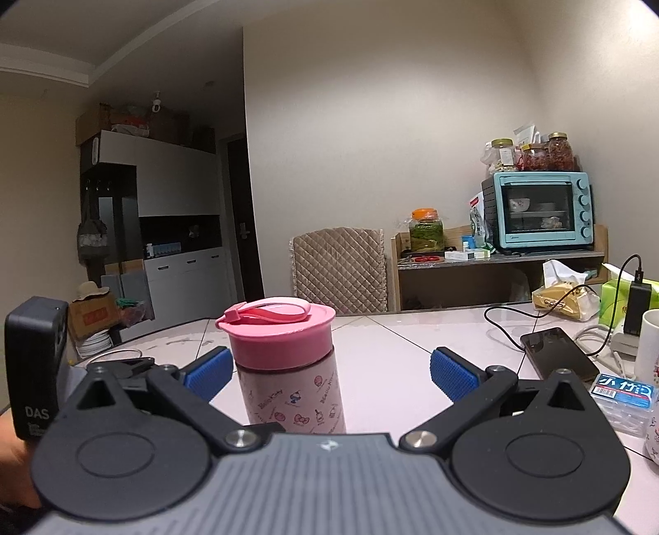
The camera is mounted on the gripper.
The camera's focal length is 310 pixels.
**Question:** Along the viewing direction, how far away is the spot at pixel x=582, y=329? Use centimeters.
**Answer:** 36.2 centimeters

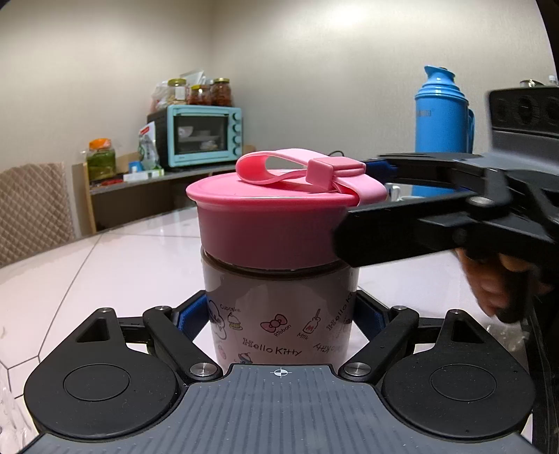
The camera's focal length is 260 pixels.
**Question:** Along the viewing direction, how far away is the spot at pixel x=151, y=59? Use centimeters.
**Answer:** 104.9 centimeters

